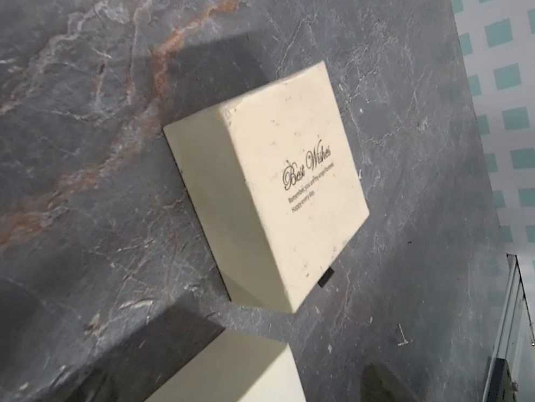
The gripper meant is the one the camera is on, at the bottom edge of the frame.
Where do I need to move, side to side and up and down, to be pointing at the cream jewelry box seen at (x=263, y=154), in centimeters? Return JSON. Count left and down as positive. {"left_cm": -1.0, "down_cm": -3.5}
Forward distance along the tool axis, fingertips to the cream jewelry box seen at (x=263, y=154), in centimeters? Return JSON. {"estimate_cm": 6.5}
